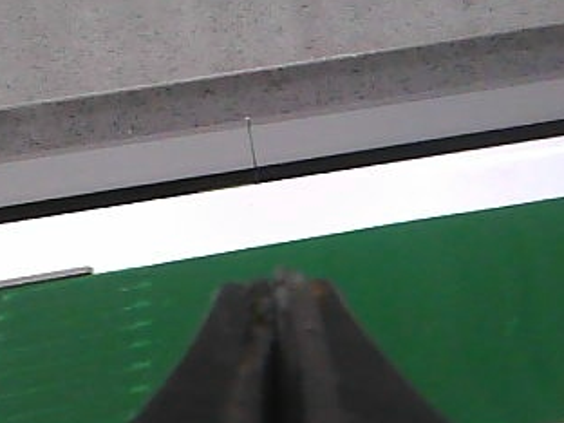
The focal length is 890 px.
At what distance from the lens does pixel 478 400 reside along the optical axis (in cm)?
38.7

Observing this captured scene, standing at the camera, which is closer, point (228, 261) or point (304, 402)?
point (304, 402)

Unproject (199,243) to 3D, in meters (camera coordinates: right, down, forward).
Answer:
(-0.057, 0.022, 0.616)

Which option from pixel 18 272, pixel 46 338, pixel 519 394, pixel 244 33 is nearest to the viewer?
pixel 519 394

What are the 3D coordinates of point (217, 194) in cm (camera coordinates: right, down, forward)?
(-4.8, -1.3, 66.3)

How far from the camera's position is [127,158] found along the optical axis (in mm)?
651

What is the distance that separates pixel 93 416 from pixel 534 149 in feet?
1.295

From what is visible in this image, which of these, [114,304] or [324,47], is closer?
[114,304]

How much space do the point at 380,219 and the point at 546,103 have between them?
0.517 ft

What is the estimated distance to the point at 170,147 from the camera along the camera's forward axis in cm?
65.0

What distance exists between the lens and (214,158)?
661 millimetres

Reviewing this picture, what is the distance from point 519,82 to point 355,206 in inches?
5.90

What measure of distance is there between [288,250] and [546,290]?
0.135 m

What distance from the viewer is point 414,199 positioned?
24.70 inches

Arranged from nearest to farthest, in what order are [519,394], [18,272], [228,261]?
[519,394] → [228,261] → [18,272]

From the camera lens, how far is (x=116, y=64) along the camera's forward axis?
647 mm

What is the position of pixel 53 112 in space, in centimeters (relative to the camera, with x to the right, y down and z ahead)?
(-15.9, -6.9, 61.5)

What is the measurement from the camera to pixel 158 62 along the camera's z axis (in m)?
0.641

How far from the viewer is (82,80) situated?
631mm

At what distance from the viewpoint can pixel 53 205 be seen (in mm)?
670

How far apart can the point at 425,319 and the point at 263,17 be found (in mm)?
335

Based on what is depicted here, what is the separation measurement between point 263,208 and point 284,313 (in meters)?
0.541

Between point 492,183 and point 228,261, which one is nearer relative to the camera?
point 228,261
